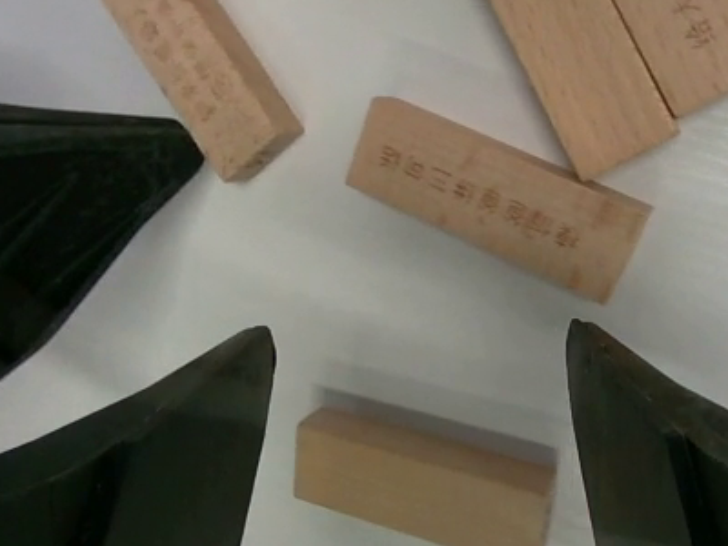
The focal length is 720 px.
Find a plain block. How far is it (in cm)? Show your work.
Position in the image: (426, 485)
Opposite edges: (296, 453), (547, 522)
Span in the image = √((547 - 296)² + (522 - 453)²) = 260 px
Actual span ≈ 7.5 cm
Distance = focal length × actual span / span in the image = 720 × 7.5 / 260 = 20.8 cm
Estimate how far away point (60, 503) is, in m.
0.068
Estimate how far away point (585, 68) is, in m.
0.164
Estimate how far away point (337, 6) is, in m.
0.198
